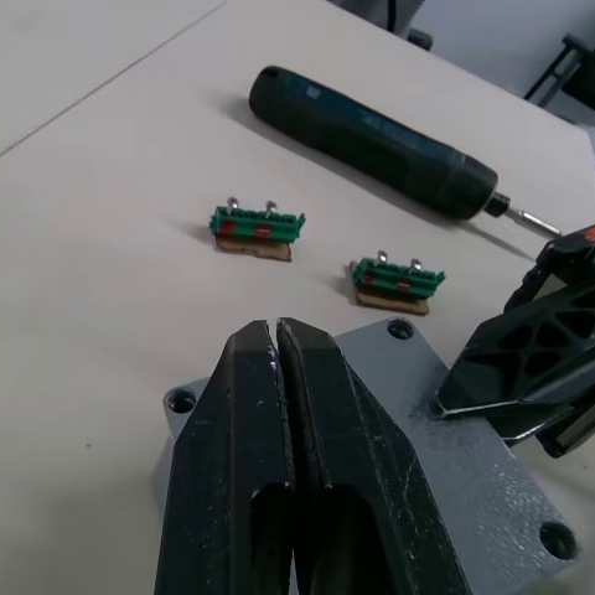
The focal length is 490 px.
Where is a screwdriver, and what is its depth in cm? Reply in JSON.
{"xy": [423, 167], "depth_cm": 31.2}
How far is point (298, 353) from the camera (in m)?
0.077
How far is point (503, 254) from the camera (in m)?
0.323
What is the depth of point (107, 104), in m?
0.307
